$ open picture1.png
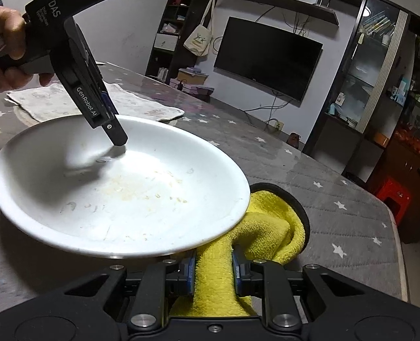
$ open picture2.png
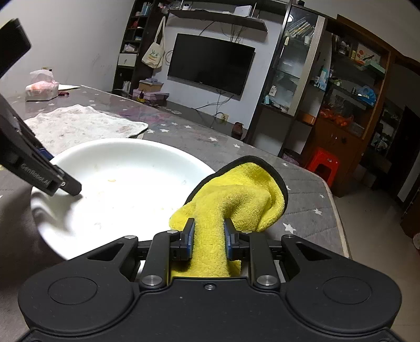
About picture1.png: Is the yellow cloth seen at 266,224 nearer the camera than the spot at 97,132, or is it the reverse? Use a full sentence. In the comparison between the yellow cloth seen at 266,224 and the spot at 97,132, the closer to the camera is the yellow cloth seen at 266,224.
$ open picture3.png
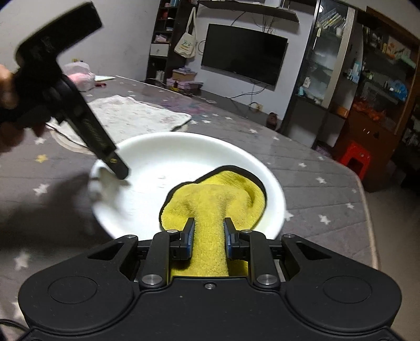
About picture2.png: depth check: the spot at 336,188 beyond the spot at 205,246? Yes
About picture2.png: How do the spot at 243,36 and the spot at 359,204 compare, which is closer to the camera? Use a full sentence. Weighing the spot at 243,36 against the spot at 359,204 for camera distance, the nearer is the spot at 243,36.
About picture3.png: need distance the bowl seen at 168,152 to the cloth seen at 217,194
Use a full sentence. The vector from the bowl seen at 168,152 to the cloth seen at 217,194 has a length of 0.5 feet.
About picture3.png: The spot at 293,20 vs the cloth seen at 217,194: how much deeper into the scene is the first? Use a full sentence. With the cloth seen at 217,194 set to zero depth, the spot at 293,20 sits at 4.4 feet.
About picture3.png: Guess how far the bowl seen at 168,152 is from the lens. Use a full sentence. The depth at the bowl seen at 168,152 is 1.0 feet.
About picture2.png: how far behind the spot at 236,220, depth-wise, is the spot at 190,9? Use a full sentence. The distance from the camera to the spot at 190,9 exceeds that to the spot at 236,220 by 5.1 feet.
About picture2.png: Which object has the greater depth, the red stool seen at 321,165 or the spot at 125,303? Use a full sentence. Between the red stool seen at 321,165 and the spot at 125,303, the greater distance from the camera belongs to the red stool seen at 321,165.
